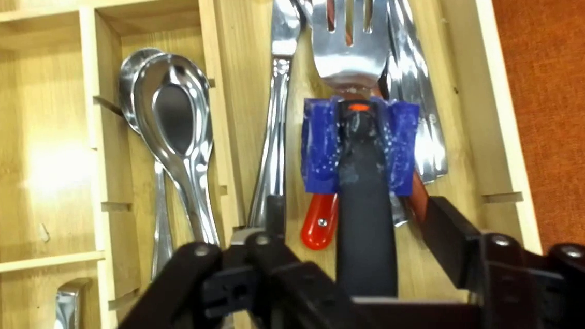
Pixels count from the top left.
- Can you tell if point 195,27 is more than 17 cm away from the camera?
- Yes
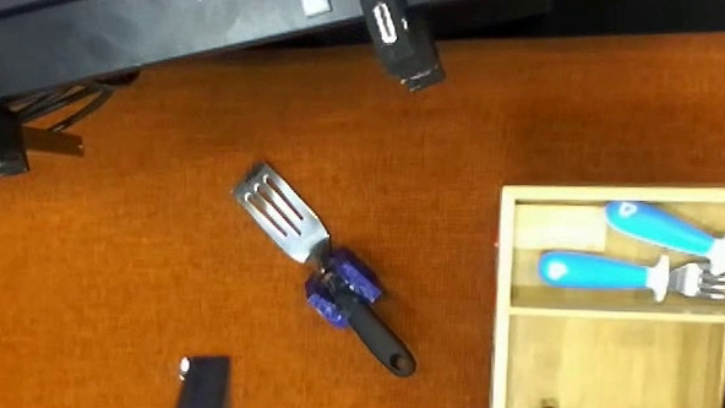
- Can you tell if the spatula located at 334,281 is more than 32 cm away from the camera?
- Yes
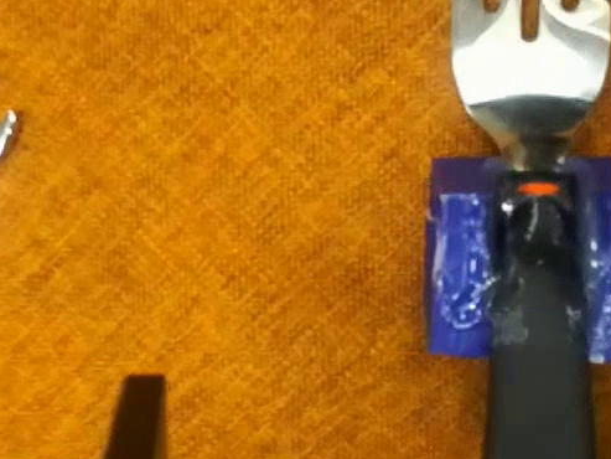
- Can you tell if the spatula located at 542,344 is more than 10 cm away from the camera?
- Yes
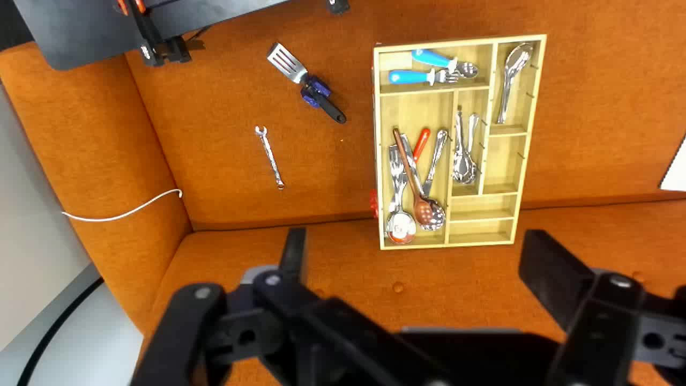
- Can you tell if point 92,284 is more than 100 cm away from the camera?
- Yes
